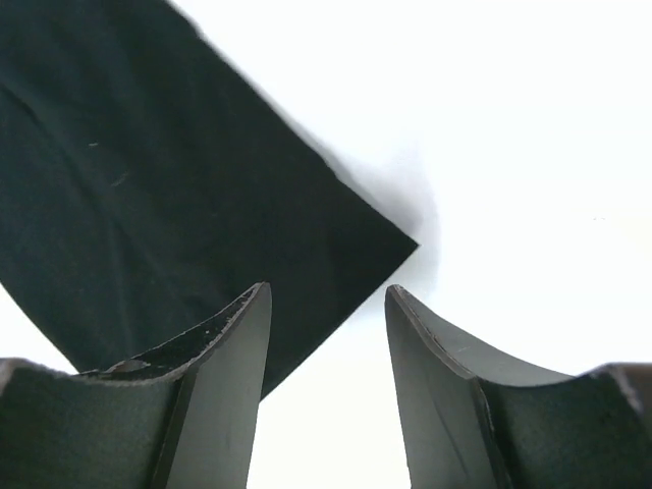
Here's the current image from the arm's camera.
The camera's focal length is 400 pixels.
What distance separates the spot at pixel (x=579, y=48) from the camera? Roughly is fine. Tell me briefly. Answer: Depth: 17 cm.
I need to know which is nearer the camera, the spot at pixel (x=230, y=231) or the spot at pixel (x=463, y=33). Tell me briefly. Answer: The nearer one is the spot at pixel (x=463, y=33).
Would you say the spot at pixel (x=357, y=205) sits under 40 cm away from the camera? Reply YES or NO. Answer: YES
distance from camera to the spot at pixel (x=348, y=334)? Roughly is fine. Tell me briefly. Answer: Close to 23 cm.
